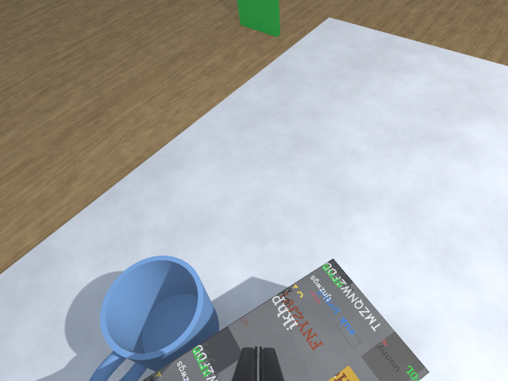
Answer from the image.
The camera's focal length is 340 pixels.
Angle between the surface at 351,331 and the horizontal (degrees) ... 0
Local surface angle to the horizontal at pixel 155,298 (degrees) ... 88
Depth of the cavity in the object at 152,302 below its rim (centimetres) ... 6.4
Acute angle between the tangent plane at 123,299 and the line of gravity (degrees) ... 2
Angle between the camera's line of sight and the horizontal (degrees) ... 52
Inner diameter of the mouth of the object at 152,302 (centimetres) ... 6.4
